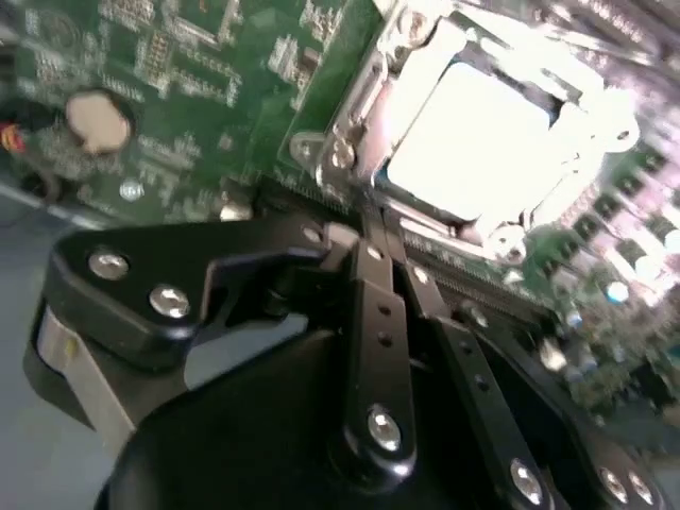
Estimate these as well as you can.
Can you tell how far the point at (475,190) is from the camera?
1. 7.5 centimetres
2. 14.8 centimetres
2.
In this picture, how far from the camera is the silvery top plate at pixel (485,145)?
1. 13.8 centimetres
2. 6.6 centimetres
1.
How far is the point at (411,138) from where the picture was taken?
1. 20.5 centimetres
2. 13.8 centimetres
2.
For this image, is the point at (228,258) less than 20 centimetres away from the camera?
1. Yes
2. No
1.
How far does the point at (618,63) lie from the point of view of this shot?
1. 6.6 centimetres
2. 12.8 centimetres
2.
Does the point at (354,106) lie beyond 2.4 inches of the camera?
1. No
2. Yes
2.
